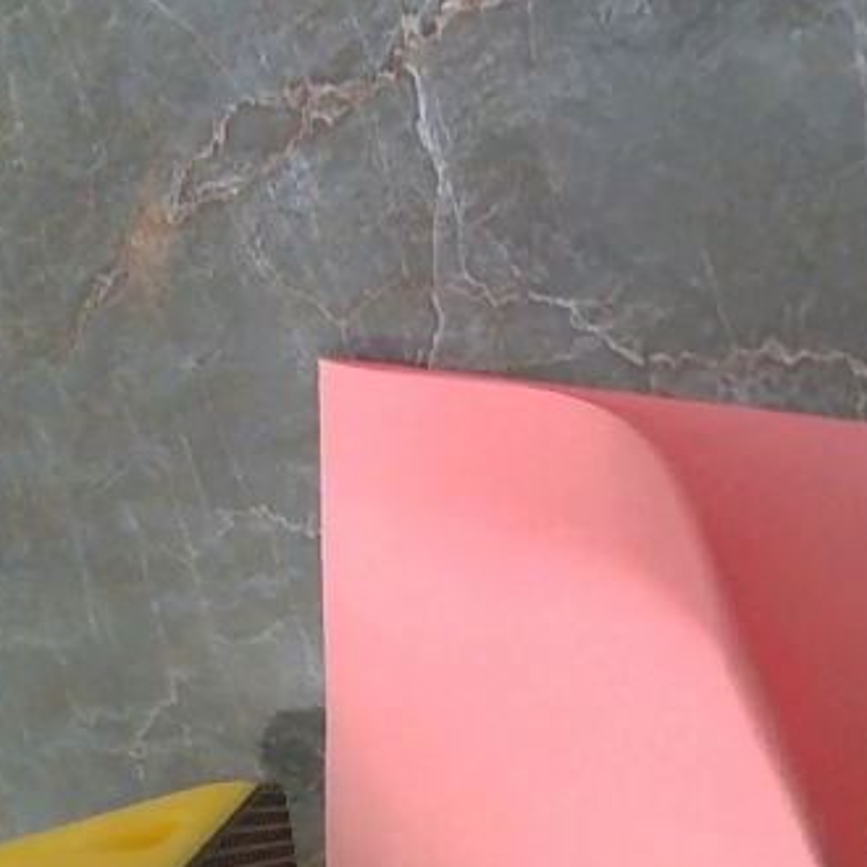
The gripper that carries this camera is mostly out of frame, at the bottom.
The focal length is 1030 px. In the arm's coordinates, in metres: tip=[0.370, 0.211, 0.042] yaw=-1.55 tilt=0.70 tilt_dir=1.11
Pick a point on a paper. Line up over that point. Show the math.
Paper: at (602, 600)
Going straight down, the gripper lands at: (710, 745)
Error right in the picture ≈ -0.014 m
Error up in the picture ≈ 0.013 m
Picture right, in the arm's axes = (cos(yaw), sin(yaw)) = (cos(-1.55), sin(-1.55)) = (0.021, -1.000)
Picture up, in the arm's axes = (-sin(yaw), cos(yaw)) = (1.000, 0.021)
Move = error right × picture right + error up × picture up = -0.014 × (0.021, -1.000) + 0.013 × (1.000, 0.021) = (0.013, 0.014) m
Target = tip + move = (0.370, 0.211) + (0.013, 0.014) = (0.383, 0.225) m
Length of the move = √(0.013² + 0.014²) = 0.019 m
Already lined up (within 0.02 m)? 0.019 < 0.02, so yes
